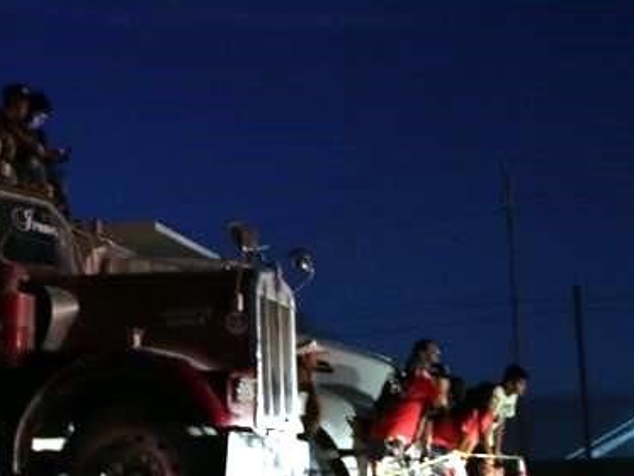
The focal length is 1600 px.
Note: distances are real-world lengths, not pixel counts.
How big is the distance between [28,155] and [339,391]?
4.42 m

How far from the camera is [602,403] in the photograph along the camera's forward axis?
56822 millimetres

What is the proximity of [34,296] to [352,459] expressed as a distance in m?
4.07

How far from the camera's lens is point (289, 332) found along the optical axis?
13.1 metres

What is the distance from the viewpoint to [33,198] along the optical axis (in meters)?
12.4

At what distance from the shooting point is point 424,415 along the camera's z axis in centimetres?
1380

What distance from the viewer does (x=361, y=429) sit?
48.5ft

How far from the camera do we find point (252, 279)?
12.1 metres

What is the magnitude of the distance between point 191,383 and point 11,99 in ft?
10.9

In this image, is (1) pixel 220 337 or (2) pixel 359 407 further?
(2) pixel 359 407

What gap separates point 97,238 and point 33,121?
1170mm

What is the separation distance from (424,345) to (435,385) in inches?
17.6

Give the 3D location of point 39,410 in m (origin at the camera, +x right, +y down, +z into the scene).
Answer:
(-1.95, 1.21, 11.29)

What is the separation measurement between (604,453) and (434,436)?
22680 millimetres

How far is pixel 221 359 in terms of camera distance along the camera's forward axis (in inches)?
466

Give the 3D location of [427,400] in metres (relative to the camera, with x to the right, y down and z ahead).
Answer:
(0.94, 1.38, 13.64)

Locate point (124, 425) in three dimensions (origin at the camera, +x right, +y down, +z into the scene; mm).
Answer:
(-1352, 1322, 11305)

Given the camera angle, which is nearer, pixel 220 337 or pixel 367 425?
pixel 220 337

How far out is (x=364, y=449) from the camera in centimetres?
1434

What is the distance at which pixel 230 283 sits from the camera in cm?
1198
